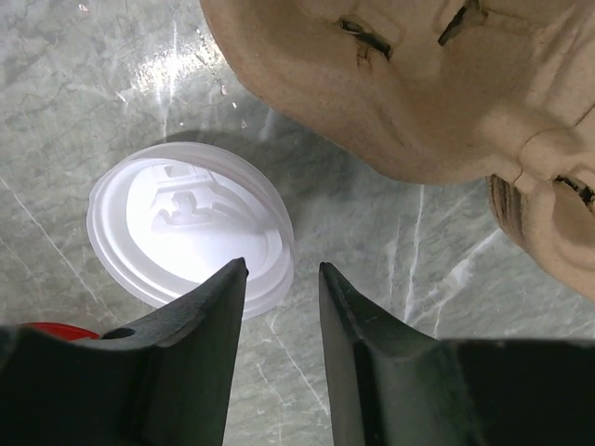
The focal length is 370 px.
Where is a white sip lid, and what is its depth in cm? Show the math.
Pixel: (182, 208)
Edge pixels: (87, 214), (293, 239)
Apparent span = sqrt((293 - 87)^2 + (239 - 214)^2) = 208 px
Actual span: about 9.7 cm
Depth = focal length * actual span / apparent span = 370 * 9.7 / 208 = 17.3 cm
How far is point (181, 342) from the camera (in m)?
0.07
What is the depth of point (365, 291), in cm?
20.7
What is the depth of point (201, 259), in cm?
18.7
